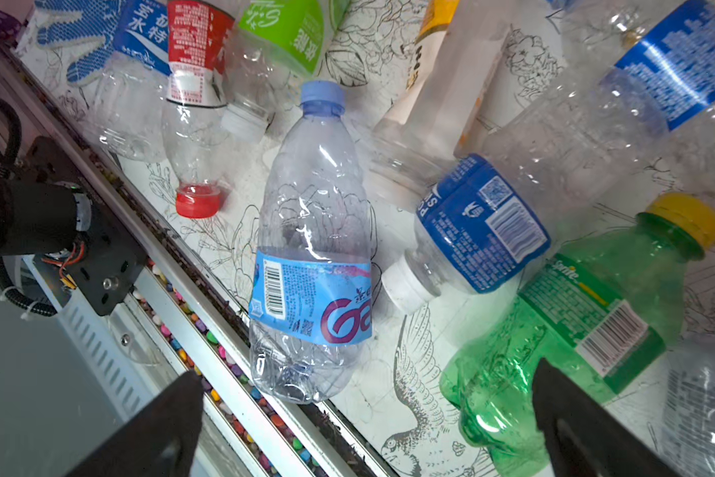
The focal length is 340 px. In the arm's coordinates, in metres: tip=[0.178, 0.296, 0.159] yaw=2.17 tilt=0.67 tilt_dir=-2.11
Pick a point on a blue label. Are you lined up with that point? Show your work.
Blue label: at (475, 217)
Where the gripper would land, going straight down: (437, 307)
Error right in the image ≈ 0.028 m
Error up in the image ≈ 0.052 m
Image right, in the arm's axes = (cos(yaw), sin(yaw)) = (cos(2.17), sin(2.17)) = (-0.564, 0.826)
Image up, in the arm's axes = (-sin(yaw), cos(yaw)) = (-0.826, -0.564)
Move = error right × image right + error up × image up = 0.028 × (-0.564, 0.826) + 0.052 × (-0.826, -0.564) = (-0.059, -0.006) m
Target = tip + move = (0.178, 0.296) + (-0.059, -0.006) = (0.119, 0.290) m
Length of the move = √((-0.059)² + (-0.006)²) = 0.059 m
Lined up (within 0.02 m)? 0.059 ≥ 0.02, so no
